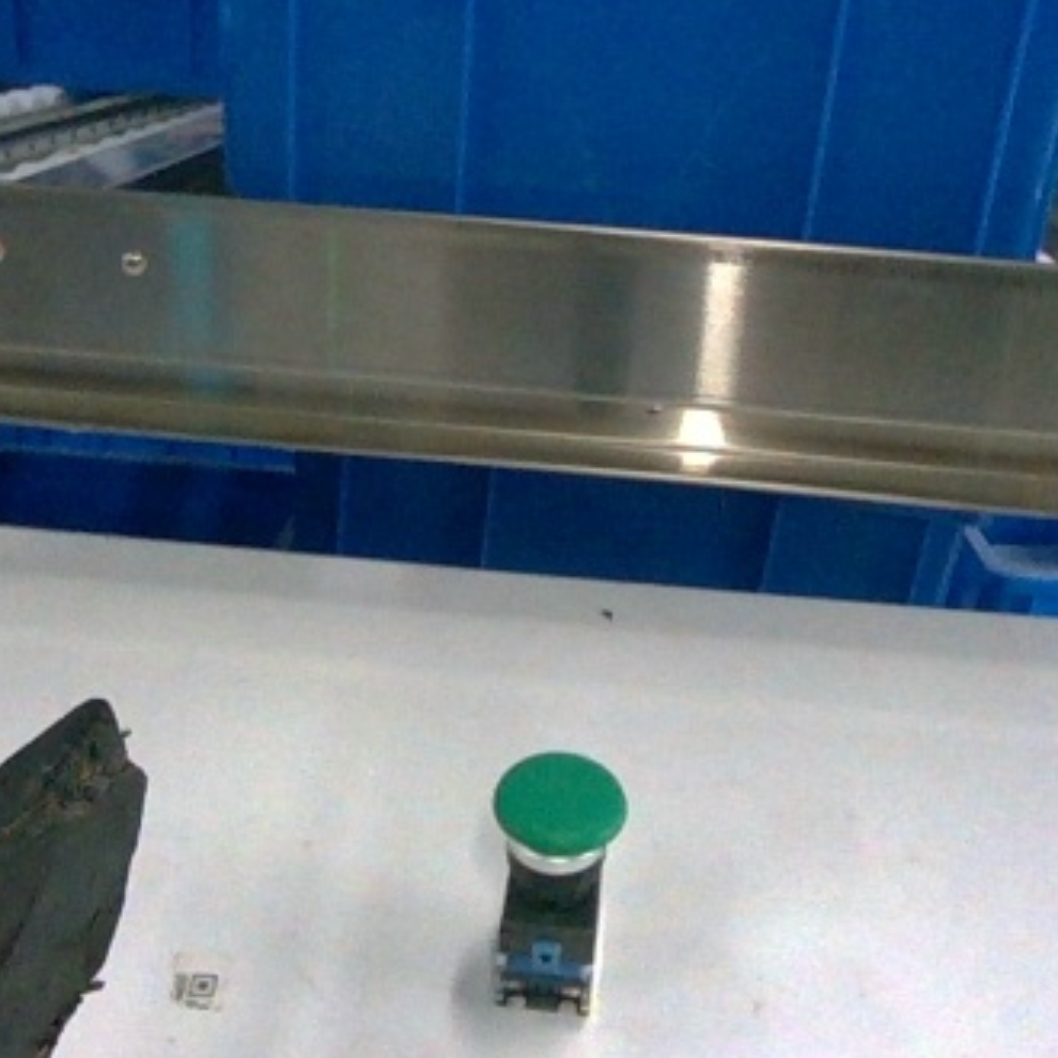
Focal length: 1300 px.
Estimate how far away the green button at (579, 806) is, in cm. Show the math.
Actual size ≈ 3.7 cm
Opposite edges: (495, 806), (626, 806)
Size in the image = 626 − 495 = 131 px
Distance from the camera = focal length × actual size / size in the image = 1300 × 3.7 / 131 = 36.7 cm
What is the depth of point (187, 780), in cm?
46.6
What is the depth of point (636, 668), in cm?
53.4
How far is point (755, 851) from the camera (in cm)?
45.4
